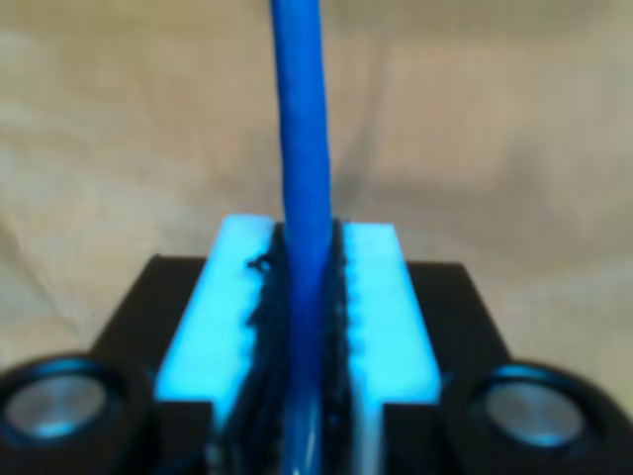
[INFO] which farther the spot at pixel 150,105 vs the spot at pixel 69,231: The spot at pixel 69,231.
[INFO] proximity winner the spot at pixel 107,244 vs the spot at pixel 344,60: The spot at pixel 344,60.
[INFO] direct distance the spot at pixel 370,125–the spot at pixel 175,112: 0.080 m.
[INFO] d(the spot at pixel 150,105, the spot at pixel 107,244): 0.088 m.
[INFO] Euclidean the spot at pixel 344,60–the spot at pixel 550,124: 0.086 m.
